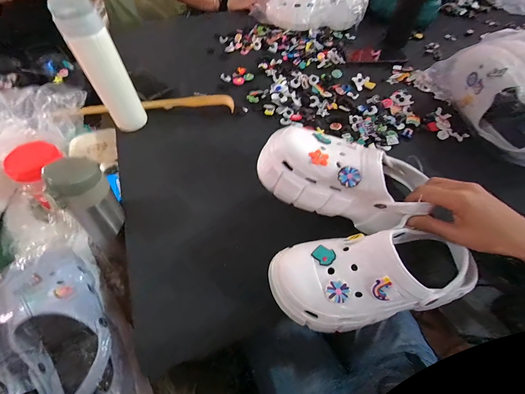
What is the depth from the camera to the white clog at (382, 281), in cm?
30.2
